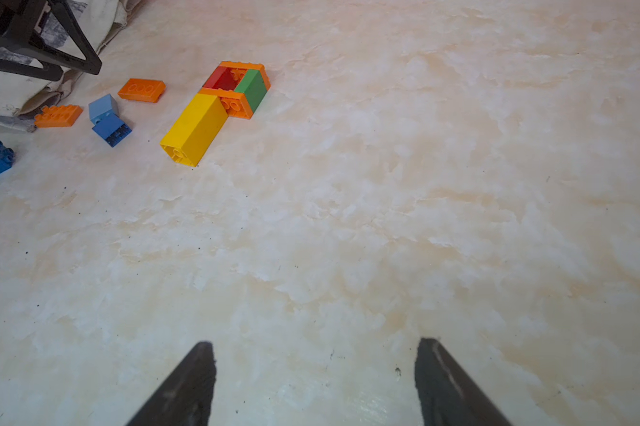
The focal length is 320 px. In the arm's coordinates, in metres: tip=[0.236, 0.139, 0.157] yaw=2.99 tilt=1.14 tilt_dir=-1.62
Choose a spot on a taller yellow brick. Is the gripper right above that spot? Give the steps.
Taller yellow brick: at (193, 132)
Going straight down, the gripper lands at: (360, 409)
Offset right in the picture: about -0.164 m
Offset up in the picture: about 0.238 m
Picture right, in the arm's axes = (cos(yaw), sin(yaw)) = (cos(2.99), sin(2.99)) = (-0.989, 0.151)
Picture up, in the arm's axes = (-sin(yaw), cos(yaw)) = (-0.151, -0.989)
Move = offset right * picture right + offset up * picture up = -0.164 * (-0.989, 0.151) + 0.238 * (-0.151, -0.989) = (0.126, -0.260) m
Target = tip + move = (0.236, 0.139) + (0.126, -0.260) = (0.362, -0.121) m
Distance to move = sqrt(0.126^2 + (-0.260)^2) = 0.289 m
Lined up (within 0.02 m)? 0.289 >= 0.02, so no
